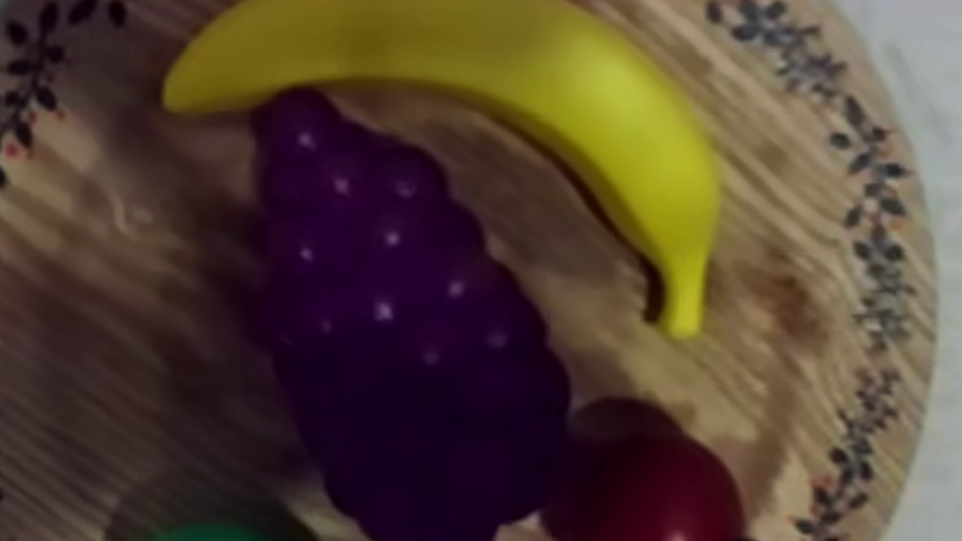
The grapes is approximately 6.1 cm in width.
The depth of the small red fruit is 20.5 cm.
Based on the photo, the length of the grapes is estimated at 11.7 cm.
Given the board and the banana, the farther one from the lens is the board.
